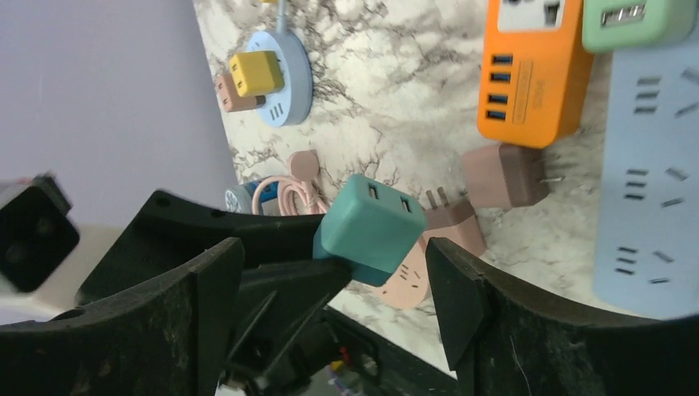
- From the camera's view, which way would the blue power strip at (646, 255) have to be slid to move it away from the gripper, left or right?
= right
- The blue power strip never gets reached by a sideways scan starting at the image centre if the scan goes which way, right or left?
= left
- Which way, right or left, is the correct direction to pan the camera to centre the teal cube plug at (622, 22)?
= right
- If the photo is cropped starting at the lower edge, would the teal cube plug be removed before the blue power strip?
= no
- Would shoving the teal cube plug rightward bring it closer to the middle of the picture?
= no
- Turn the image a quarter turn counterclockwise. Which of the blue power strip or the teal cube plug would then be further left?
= the teal cube plug
